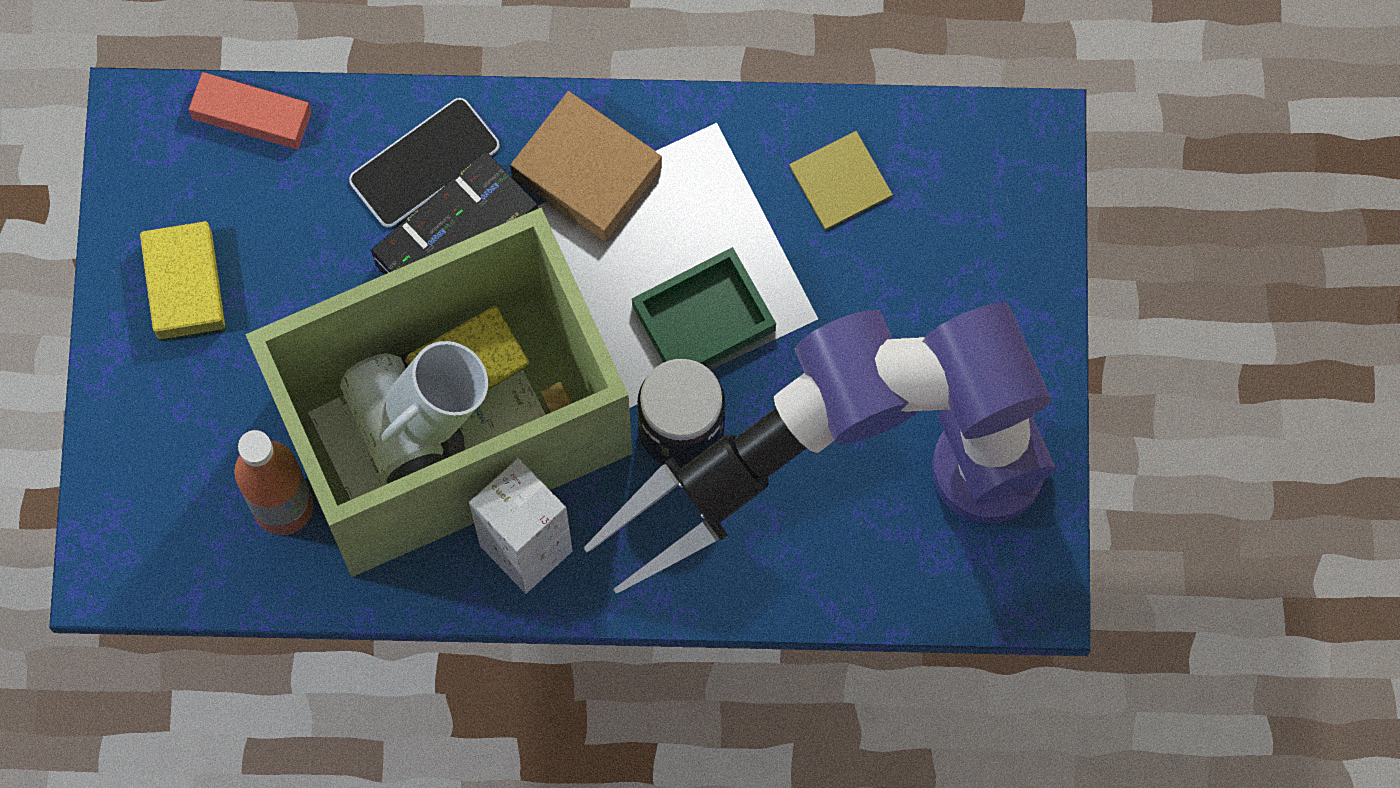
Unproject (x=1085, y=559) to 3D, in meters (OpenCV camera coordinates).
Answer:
(0.377, 0.162, 3.409)

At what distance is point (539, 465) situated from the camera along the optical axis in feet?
10.89

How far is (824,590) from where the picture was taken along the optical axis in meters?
3.40

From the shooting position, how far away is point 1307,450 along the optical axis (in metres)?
4.40

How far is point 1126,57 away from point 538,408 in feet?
4.57

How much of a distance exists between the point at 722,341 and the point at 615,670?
0.95 metres

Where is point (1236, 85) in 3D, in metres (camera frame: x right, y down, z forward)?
(0.697, -0.401, 4.528)

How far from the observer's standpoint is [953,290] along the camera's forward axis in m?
3.48

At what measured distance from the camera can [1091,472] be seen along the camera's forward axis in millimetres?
4390

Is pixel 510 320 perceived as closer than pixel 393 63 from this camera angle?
Yes

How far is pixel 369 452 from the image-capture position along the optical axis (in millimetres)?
3420

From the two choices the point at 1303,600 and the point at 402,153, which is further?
the point at 1303,600

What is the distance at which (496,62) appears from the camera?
4533 mm

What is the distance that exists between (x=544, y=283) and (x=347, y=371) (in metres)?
0.21

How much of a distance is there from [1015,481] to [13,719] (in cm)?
155.6

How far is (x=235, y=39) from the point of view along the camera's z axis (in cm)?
454.1
